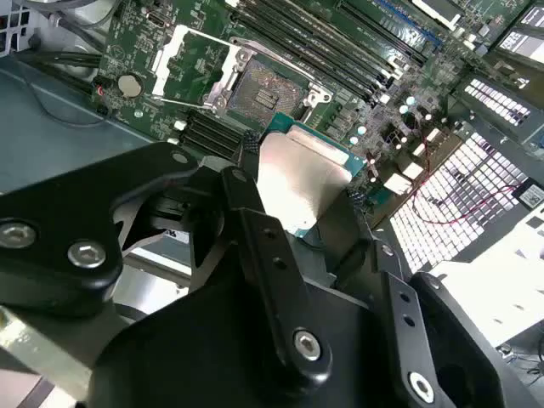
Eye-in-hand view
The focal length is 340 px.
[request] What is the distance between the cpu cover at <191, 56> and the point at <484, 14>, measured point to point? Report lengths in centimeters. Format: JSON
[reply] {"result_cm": 23.7}
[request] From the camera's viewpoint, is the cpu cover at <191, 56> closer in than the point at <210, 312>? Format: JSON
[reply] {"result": false}
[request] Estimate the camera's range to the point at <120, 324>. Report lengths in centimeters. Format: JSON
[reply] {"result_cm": 6.4}
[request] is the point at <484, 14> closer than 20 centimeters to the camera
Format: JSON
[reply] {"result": false}
